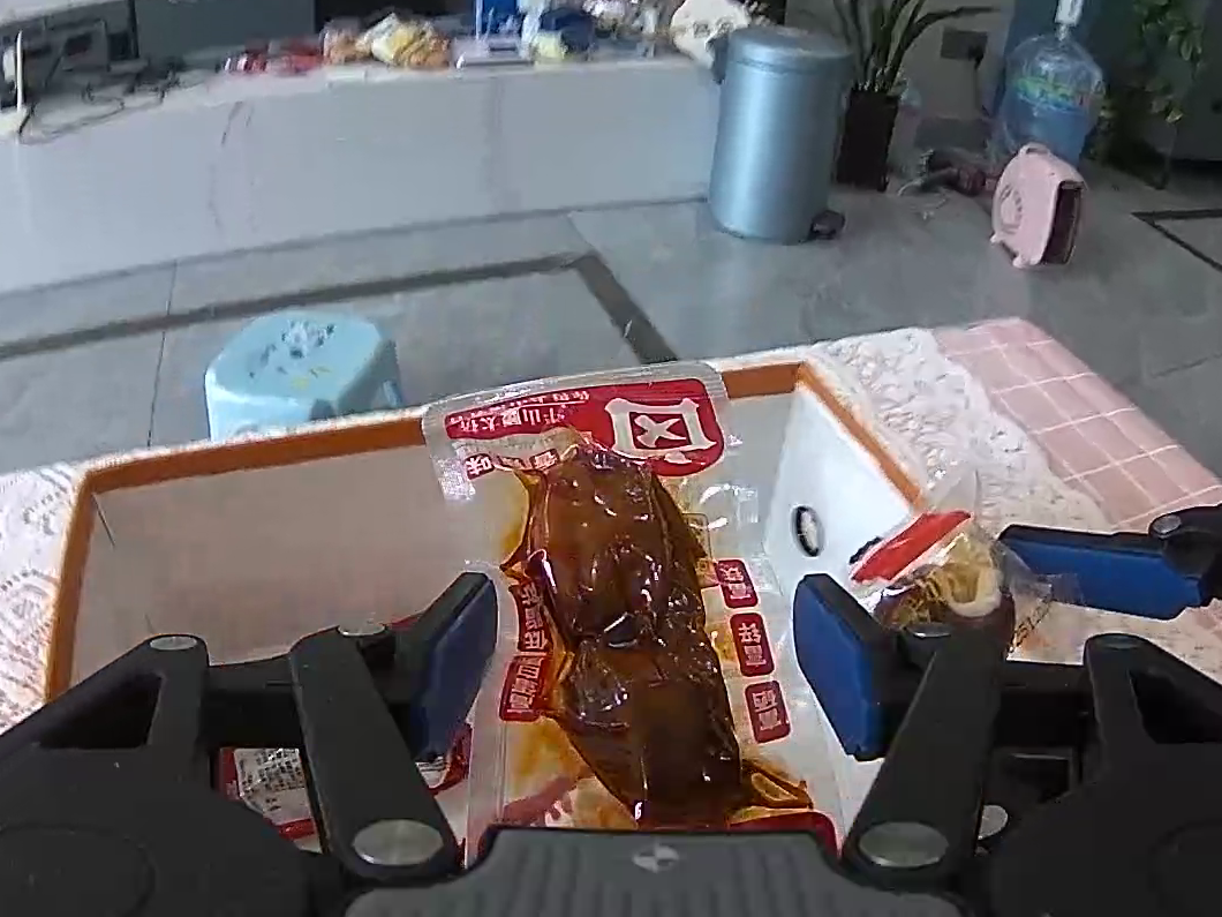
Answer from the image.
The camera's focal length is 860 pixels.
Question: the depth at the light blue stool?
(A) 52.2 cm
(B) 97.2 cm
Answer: B

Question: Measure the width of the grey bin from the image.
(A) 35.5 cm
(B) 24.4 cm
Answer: B

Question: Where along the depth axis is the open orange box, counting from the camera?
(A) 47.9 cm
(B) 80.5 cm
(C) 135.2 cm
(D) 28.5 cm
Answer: D

